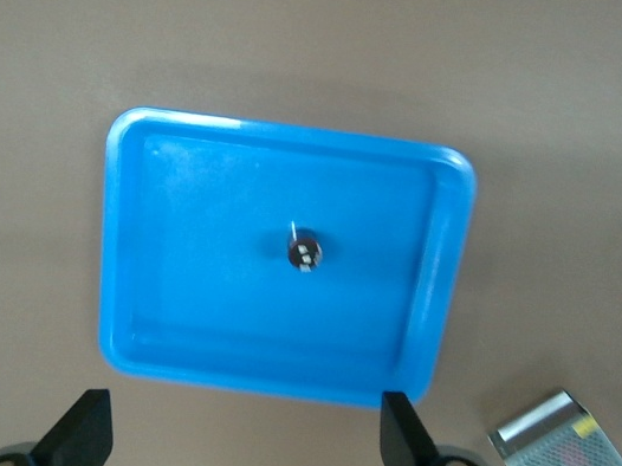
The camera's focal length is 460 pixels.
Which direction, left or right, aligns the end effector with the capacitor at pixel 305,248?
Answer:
Right.
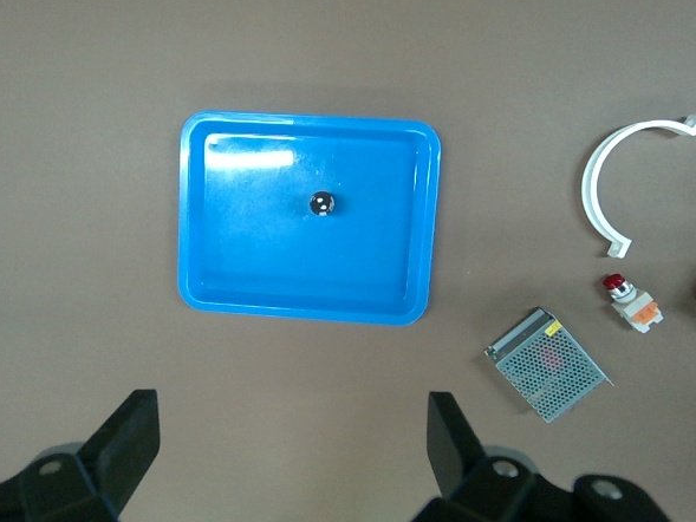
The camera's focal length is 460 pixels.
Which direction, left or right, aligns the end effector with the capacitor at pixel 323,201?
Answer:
Right.
